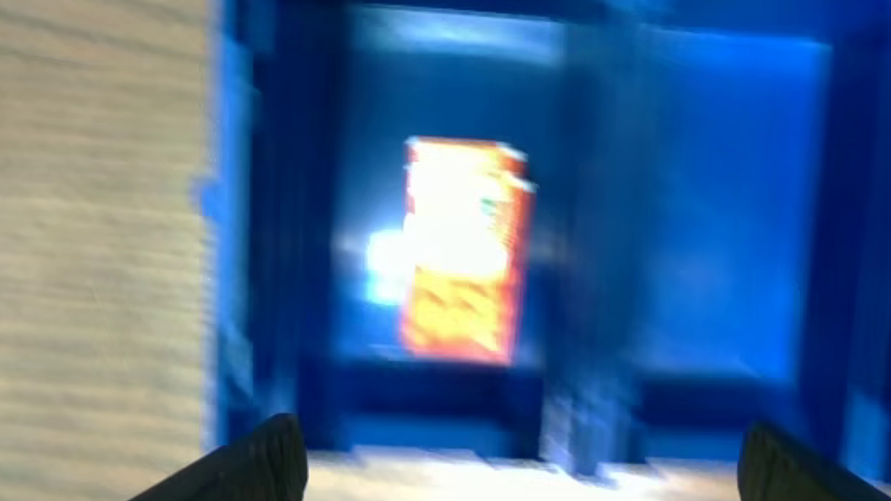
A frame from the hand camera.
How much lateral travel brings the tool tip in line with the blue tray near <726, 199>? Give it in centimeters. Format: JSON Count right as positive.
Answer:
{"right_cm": 7.6}
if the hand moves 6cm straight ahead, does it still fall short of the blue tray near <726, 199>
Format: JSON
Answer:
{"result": true}
